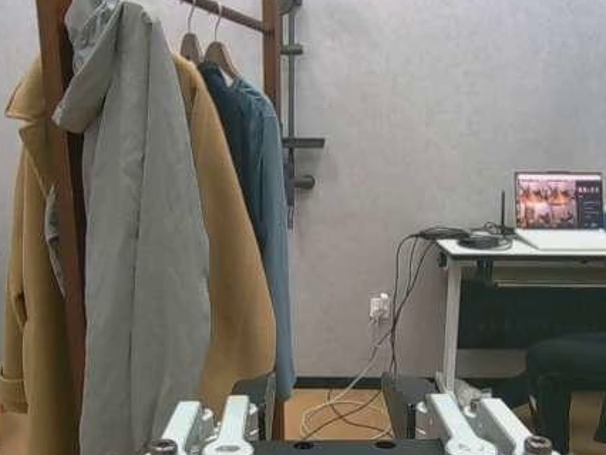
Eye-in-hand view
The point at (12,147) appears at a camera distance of 2.4 m.
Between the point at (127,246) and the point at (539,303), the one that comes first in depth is the point at (127,246).
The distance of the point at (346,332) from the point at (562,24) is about 1.5 m.
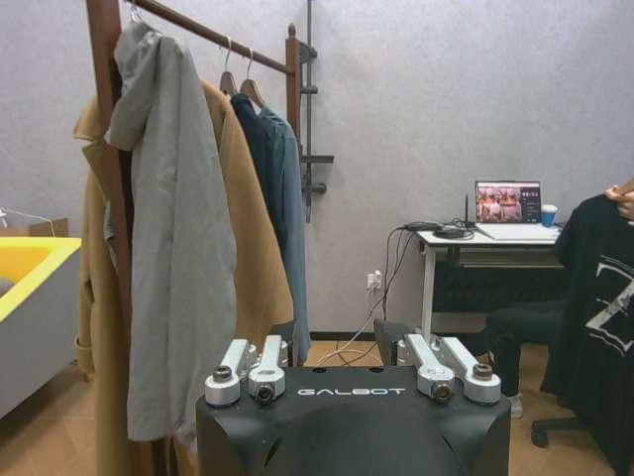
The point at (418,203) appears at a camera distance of 2.2 m.
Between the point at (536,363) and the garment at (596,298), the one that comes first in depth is the garment at (596,298).
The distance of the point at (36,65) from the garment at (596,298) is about 2.8 m.
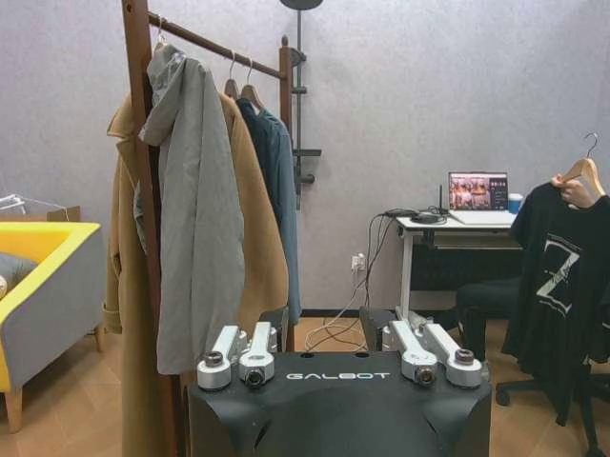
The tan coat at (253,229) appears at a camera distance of 0.8 m.
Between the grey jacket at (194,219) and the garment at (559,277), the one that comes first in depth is the grey jacket.
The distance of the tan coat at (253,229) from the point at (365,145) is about 1.7 m.
